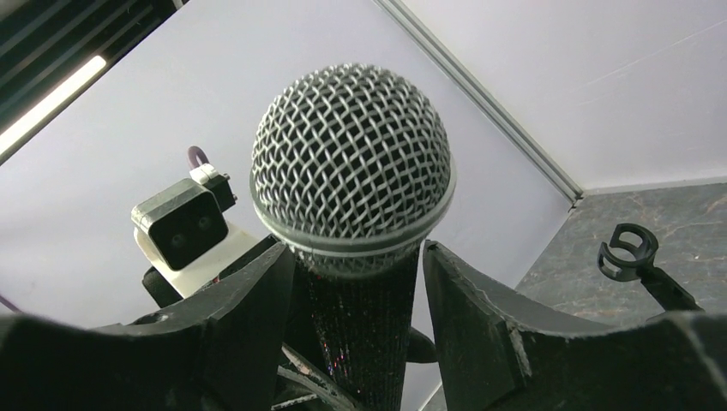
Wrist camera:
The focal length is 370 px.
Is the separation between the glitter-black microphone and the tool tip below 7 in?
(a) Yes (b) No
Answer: a
